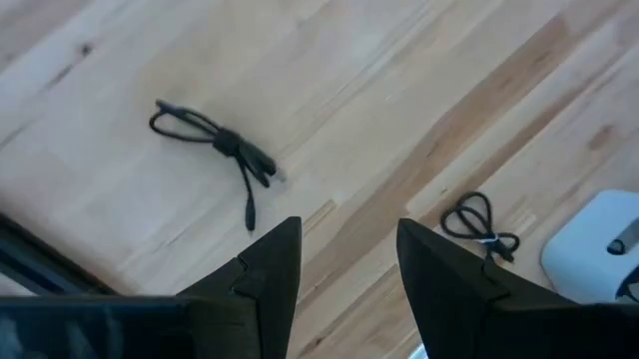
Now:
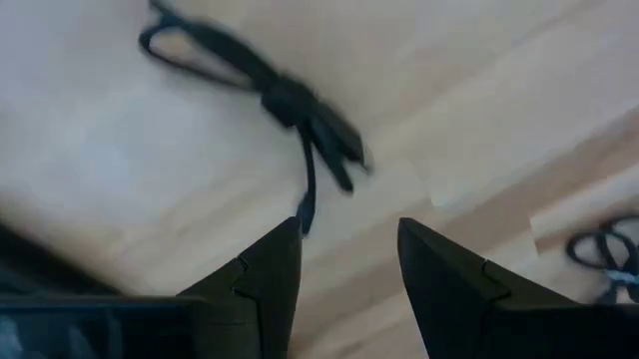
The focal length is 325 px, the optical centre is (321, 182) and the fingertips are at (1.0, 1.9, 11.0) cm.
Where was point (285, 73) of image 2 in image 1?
[223, 127]
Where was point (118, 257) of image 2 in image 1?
[128, 269]
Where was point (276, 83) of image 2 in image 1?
[218, 133]
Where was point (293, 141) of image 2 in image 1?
[233, 166]
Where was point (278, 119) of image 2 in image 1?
[222, 153]
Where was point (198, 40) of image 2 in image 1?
[178, 118]
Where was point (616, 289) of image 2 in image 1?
[490, 254]
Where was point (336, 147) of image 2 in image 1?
[260, 167]
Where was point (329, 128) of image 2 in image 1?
[253, 155]
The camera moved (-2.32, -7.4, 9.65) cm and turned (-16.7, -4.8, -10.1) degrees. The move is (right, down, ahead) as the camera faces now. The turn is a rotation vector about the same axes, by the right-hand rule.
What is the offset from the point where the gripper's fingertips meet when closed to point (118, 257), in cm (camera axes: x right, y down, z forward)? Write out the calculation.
Match in image 1: (128, 269)
Lens distortion: small
Without the rotation = (128, 269) rotated by (16.7, 4.8, 10.1) degrees = (163, 141)
Parallax in y = 141 - 257 = -116 px
Pixels from centre = 141 - 182 = -41 px
Depth = (focal length * move down - pixels from centre * move ahead) / parallax = (325 * (-7.4) - (-41) * 9.65) / (-116) = (-2405 - (-395.65)) / (-116) = -2009.35 / (-116) = 17.3 cm
Right of the camera: about -11.0 cm
Down from the camera: about 4.1 cm
From the fingertips = (right, down, depth) - fingertips = (-11.0, 4.1, 17.3) - (1.0, 1.9, 11.0) = (-12.0, 2.2, 6.3) cm
Between the fingers? no
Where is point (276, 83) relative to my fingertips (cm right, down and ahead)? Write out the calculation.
Match in image 1: (218, 133)
Lens distortion: small
Without the rotation = (218, 133) rotated by (16.7, 4.8, 10.1) degrees = (258, 14)
Parallax in y = 14 - 83 = -69 px
Pixels from centre = 14 - 182 = -168 px
Depth = (focal length * move down - pixels from centre * move ahead) / parallax = (325 * (-7.4) - (-168) * 9.65) / (-69) = (-2405 - (-1621.2)) / (-69) = -783.8 / (-69) = 11.4 cm
Right of the camera = (x - centre x) * depth / focal length = (276 - 321) * 11.4 / 325 = -1.6 cm
Down from the camera = (y - centre y) * depth / focal length = (83 - 182) * 11.4 / 325 = -3.5 cm
From the fingertips = (right, down, depth) - fingertips = (-1.6, -3.5, 11.4) - (1.0, 1.9, 11.0) = (-2.6, -5.4, 0.4) cm
Between the fingers? no
